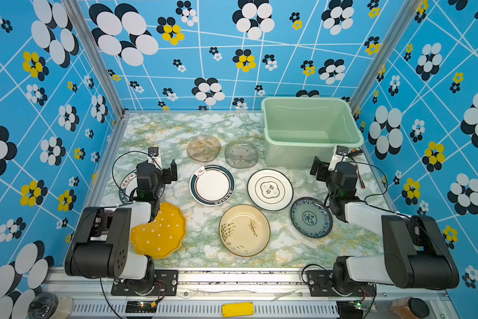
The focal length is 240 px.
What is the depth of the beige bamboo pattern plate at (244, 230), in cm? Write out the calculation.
True size ≈ 17.9 cm
Edges: (219, 230), (270, 230)
Size in pixels = 270 - 219 = 51 px
Depth = focal length · true size / size in pixels = 240 · 17.9 / 51 = 84.2 cm
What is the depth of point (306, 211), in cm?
89.6
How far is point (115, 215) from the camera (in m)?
0.480
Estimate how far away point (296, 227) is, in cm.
85.0
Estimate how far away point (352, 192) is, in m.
0.711
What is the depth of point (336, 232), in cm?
84.7
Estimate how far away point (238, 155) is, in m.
1.056
